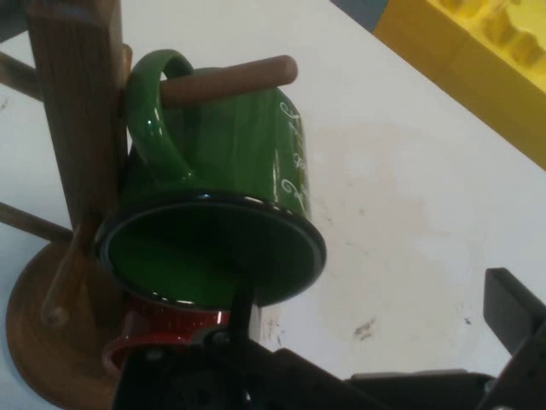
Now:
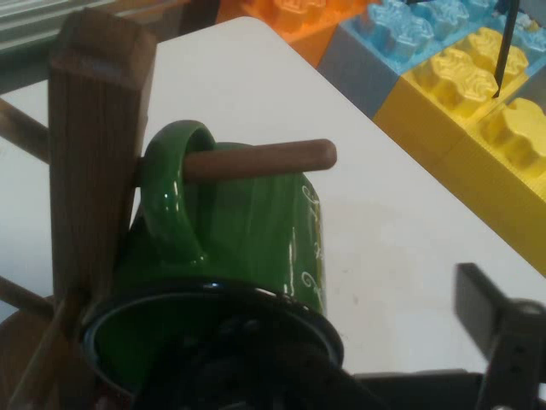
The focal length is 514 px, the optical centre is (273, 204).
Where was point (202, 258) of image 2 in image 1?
[190, 174]
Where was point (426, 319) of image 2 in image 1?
[430, 222]
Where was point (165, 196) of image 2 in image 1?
[149, 122]
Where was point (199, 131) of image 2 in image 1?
[174, 59]
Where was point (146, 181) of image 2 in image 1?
[129, 110]
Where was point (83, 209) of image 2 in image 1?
[80, 141]
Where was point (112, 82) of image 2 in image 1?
[82, 21]
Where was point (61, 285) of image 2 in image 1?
[76, 212]
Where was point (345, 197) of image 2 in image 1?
[345, 114]
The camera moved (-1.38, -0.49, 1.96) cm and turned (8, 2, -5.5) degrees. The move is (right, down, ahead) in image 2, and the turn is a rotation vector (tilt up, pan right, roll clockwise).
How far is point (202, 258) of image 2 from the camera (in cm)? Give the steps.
Match in image 1: (190, 174)
Lens distortion: small
Corrected for the turn = (190, 174) rotated by (-8, -2, 5.5) degrees = (171, 237)
Parallax in x = 171 - 202 = -31 px
Pixels from centre = 171 - 273 = -102 px
Depth = (focal length · move right - pixels from centre · move ahead) / parallax = (514 · (-1.38) - (-102) · 1.96) / (-31) = (-709.32 - (-199.92)) / (-31) = -509.4 / (-31) = 16.4 cm
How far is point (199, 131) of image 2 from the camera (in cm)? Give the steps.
Match in image 1: (174, 59)
Lens distortion: small
Corrected for the turn = (174, 59) rotated by (-8, -2, 5.5) degrees = (169, 124)
Parallax in x = 169 - 199 = -30 px
Pixels from centre = 169 - 273 = -104 px
Depth = (focal length · move right - pixels from centre · move ahead) / parallax = (514 · (-1.38) - (-104) · 1.96) / (-30) = (-709.32 - (-203.84)) / (-30) = -505.48 / (-30) = 16.8 cm
